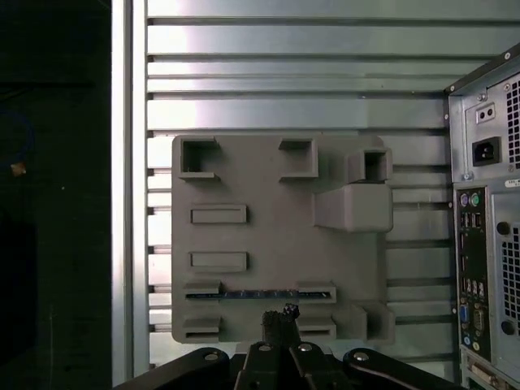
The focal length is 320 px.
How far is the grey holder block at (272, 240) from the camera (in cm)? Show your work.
Actual span ≈ 21.7 cm
Endpoints: (171, 240), (385, 240)
Span in the image = 385 − 171 = 214 px
Depth = focal length × actual span / span in the image = 320 × 21.7 / 214 = 32.4 cm
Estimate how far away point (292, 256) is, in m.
0.324
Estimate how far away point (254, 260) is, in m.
0.323
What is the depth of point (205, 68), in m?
0.336
